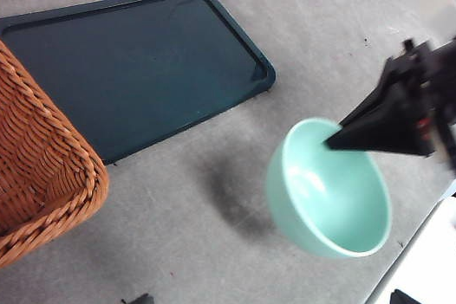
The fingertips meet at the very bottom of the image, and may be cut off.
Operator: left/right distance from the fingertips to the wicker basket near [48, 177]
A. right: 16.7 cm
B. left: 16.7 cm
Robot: B
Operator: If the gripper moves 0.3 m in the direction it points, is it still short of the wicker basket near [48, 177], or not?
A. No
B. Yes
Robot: A
